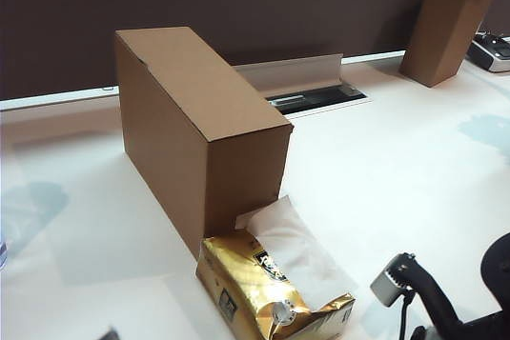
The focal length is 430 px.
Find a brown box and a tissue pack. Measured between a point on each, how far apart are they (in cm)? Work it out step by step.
Brown box: at (206, 142), depth ≈ 37.4 cm
Tissue pack: at (276, 330), depth ≈ 37.3 cm
Gap across the image ≈ 17.3 cm
Depth gap = 37.4 - 37.3 = 0.1 cm
Total distance = √(gap across the image² + depth gap²) = √(17.3² + 0.1²) = 17.3 cm
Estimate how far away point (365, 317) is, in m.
0.472
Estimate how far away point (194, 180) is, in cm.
41.9
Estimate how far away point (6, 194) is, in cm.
49.8
